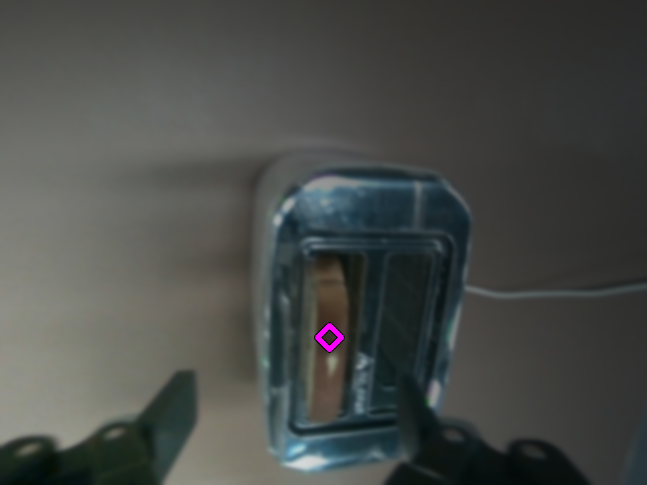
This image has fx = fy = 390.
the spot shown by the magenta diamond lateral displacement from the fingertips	1.4cm right
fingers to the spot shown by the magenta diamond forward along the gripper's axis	7.3cm
